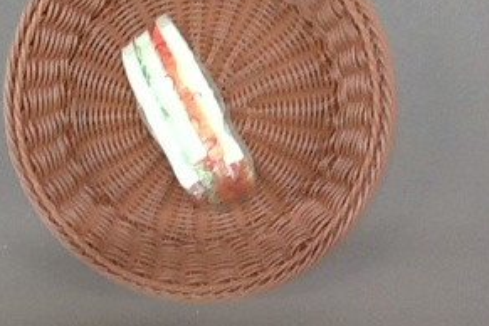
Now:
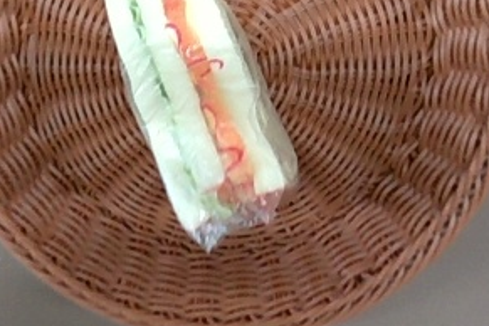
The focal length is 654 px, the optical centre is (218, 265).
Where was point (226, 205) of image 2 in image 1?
[207, 170]
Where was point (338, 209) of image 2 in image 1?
[286, 205]
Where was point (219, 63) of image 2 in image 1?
[199, 94]
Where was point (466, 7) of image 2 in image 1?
[351, 63]
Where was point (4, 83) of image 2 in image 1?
[55, 128]
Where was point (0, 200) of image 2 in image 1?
[54, 204]
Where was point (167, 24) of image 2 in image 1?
[165, 75]
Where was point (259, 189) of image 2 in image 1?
[227, 160]
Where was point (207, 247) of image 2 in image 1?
[197, 199]
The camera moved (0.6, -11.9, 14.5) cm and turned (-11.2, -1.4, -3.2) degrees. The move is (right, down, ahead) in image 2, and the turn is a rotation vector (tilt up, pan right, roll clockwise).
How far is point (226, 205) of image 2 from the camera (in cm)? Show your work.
Same point in image 1: (207, 170)
Lens distortion: small
With the camera's turn undone = (207, 170) rotated by (11.2, 1.4, 3.2) degrees = (232, 34)
Disparity in y = 34 - 205 = -171 px
Pixels from centre = 34 - 265 = -231 px
Depth = (focal length * move down - pixels from centre * move ahead) / disparity = (654 * (-11.9) - (-231) * 14.5) / (-171) = (-7782.6 - (-3349.5)) / (-171) = -4433.1 / (-171) = 25.9 cm
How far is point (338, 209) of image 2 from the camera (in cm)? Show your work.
Same point in image 1: (286, 205)
Lens distortion: small
With the camera's turn undone = (286, 205) rotated by (11.2, 1.4, 3.2) degrees = (312, 76)
Disparity in y = 76 - 209 = -133 px
Pixels from centre = 76 - 265 = -189 px
Depth = (focal length * move down - pixels from centre * move ahead) / disparity = (654 * (-11.9) - (-189) * 14.5) / (-133) = (-7782.6 - (-2740.5)) / (-133) = -5042.1 / (-133) = 37.9 cm
